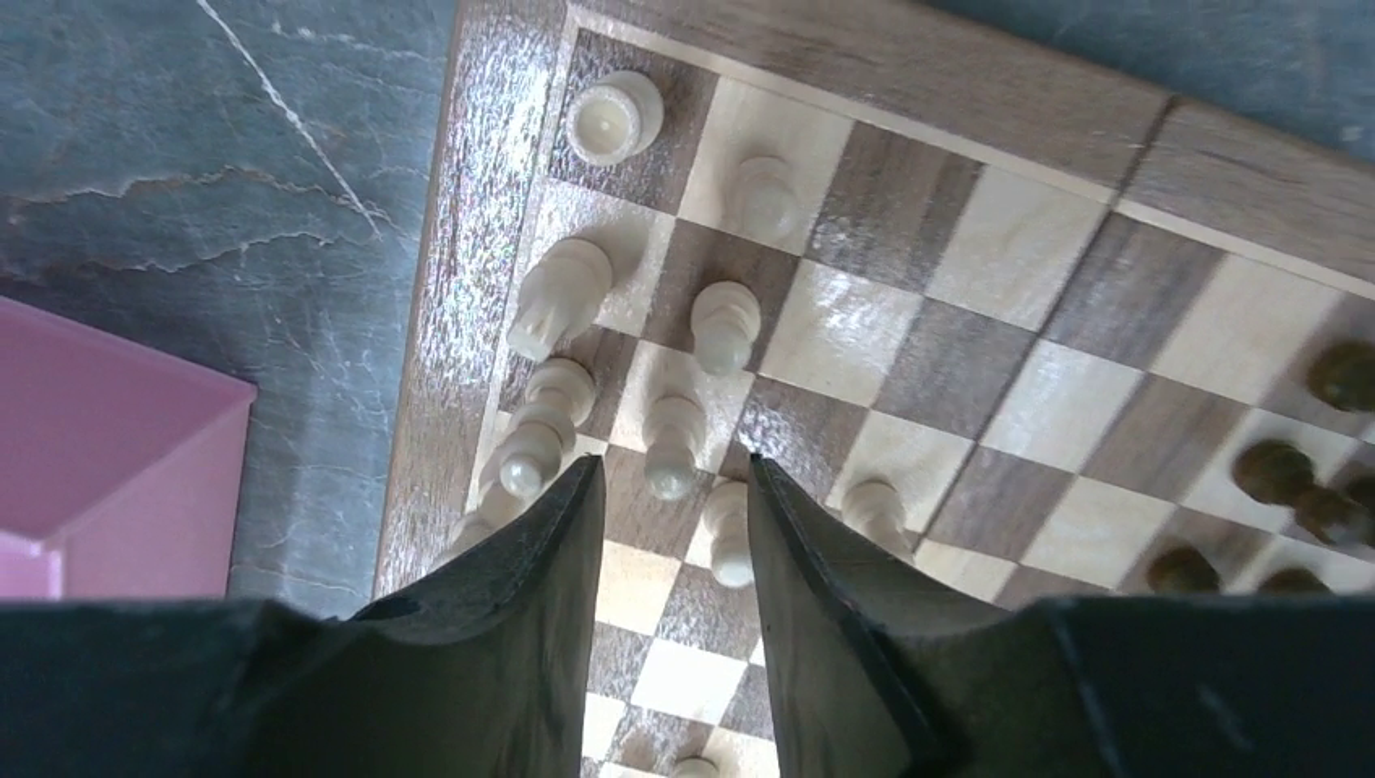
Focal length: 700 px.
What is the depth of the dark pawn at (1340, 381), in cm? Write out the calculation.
Actual span ≈ 1.5 cm
Opposite edges: (1340, 344), (1340, 409)
Apparent span = 409 - 344 = 65 px
Distance = focal length × actual span / apparent span = 700 × 1.5 / 65 = 16.2 cm
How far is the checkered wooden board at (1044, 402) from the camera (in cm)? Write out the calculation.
Actual span ≈ 17.5 cm
Opposite edges: (597, 402), (1317, 402)
Apparent span = 1317 - 597 = 720 px
Distance = focal length × actual span / apparent span = 700 × 17.5 / 720 = 17.0 cm
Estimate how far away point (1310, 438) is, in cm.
17.1
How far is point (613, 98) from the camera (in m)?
0.117
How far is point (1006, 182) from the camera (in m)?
0.148
